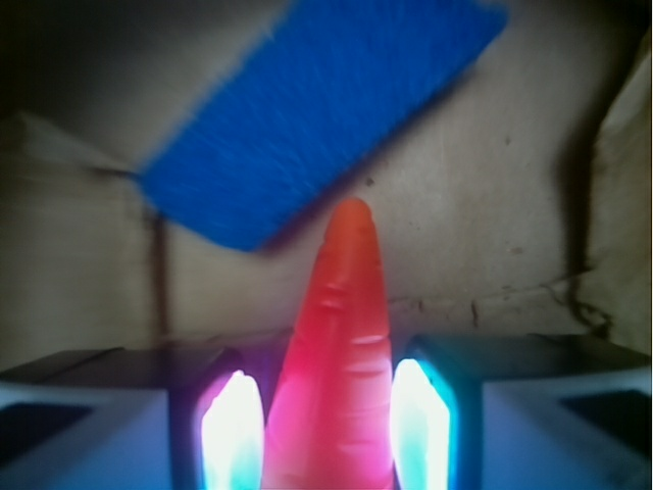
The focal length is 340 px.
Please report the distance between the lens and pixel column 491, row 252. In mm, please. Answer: 86
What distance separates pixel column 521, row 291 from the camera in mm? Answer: 86
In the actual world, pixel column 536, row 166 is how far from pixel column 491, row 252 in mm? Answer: 26
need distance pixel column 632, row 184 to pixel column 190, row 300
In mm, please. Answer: 120
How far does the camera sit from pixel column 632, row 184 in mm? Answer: 81
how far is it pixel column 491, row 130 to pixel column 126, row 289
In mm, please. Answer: 102
